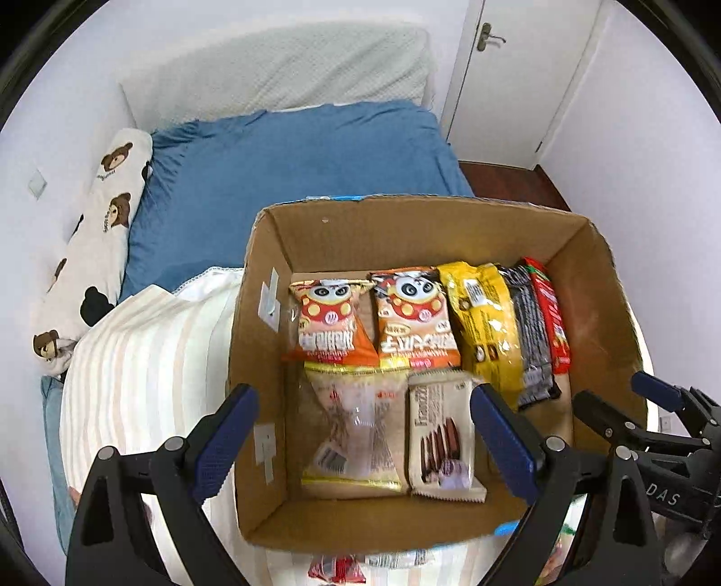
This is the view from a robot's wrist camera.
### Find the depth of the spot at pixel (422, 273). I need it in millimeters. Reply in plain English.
The distance from the camera to the spot at pixel (422, 273) is 285 mm.

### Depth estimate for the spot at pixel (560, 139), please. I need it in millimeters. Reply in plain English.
From the viewpoint of this photo, the spot at pixel (560, 139) is 1377 mm away.

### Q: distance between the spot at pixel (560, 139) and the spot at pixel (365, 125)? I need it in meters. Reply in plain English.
distance from the spot at pixel (560, 139) to the spot at pixel (365, 125) is roughly 1.568 m

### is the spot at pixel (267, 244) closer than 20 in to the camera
Yes

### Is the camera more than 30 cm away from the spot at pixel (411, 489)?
No

